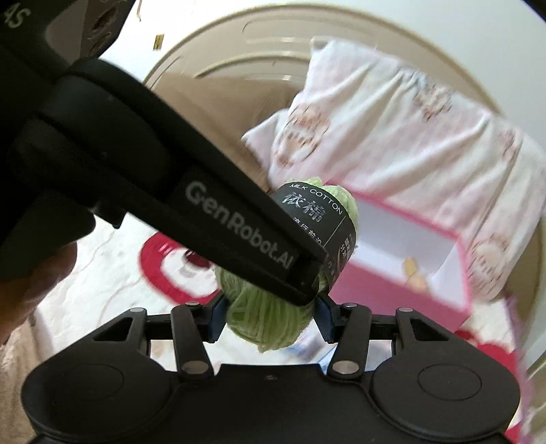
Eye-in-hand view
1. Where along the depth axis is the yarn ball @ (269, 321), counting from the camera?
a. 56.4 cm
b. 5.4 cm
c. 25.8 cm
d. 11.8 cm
d
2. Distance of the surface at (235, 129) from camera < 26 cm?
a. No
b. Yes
a
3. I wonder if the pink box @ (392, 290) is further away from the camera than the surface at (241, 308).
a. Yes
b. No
a
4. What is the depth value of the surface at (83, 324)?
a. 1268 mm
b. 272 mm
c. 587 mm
b
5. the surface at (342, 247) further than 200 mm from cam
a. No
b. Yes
a
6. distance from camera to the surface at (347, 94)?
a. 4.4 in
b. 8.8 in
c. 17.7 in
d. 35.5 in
c
